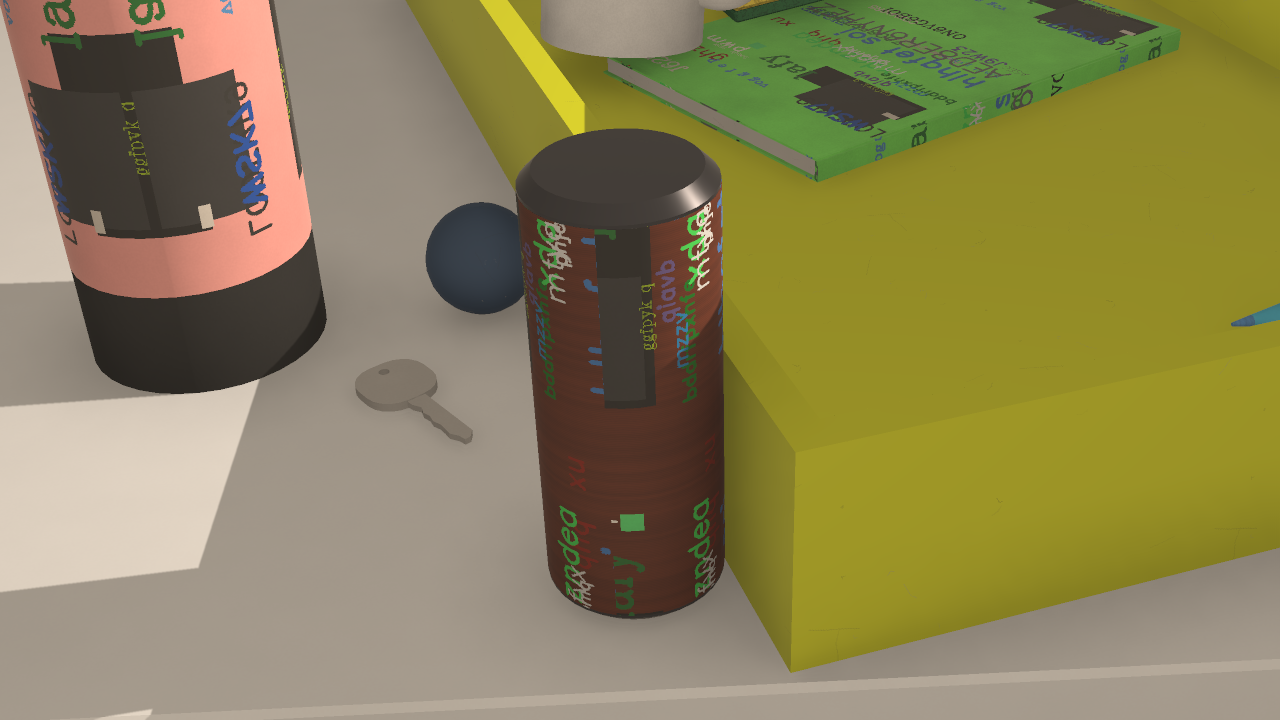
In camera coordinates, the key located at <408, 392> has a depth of 0.545 meters.
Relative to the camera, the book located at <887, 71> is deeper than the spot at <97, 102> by 0.258 meters.
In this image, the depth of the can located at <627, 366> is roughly 0.394 meters.
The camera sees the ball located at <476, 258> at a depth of 0.568 meters.
